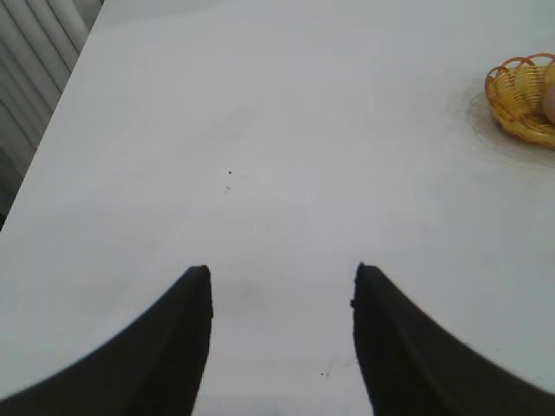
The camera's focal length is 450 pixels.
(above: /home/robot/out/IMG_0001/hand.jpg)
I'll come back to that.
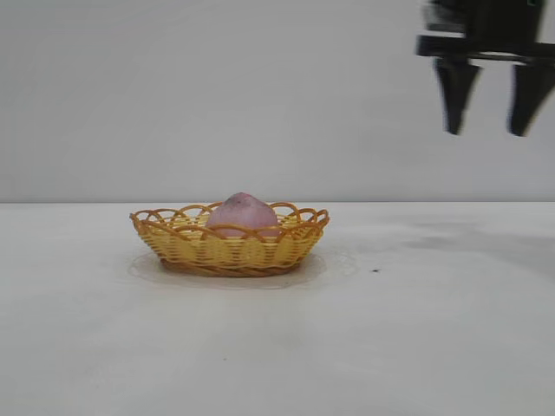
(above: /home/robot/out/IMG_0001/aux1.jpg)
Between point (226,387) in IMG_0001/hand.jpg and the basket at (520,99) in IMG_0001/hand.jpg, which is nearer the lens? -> Point (226,387) in IMG_0001/hand.jpg
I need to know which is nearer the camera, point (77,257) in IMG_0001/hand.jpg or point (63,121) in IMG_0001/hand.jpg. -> Point (77,257) in IMG_0001/hand.jpg
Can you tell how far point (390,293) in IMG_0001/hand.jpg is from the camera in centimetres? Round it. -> ~10 cm
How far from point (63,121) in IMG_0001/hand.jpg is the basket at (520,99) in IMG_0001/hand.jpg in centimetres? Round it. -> ~48 cm
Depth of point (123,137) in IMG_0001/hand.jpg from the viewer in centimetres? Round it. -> ~47 cm
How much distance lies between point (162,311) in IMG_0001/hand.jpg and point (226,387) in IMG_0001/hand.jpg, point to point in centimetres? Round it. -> ~25 cm
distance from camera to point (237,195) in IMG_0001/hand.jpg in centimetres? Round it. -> ~42 cm
